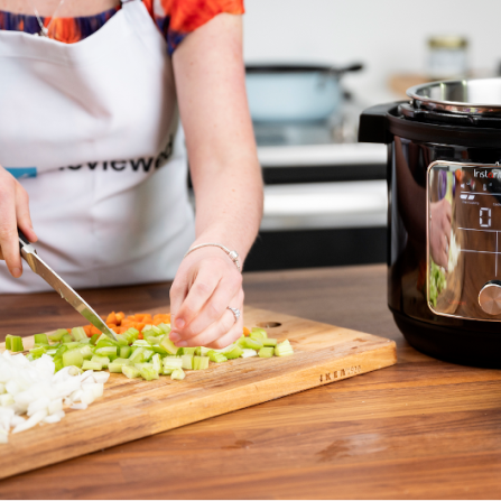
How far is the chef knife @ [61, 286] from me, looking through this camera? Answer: 1.36m
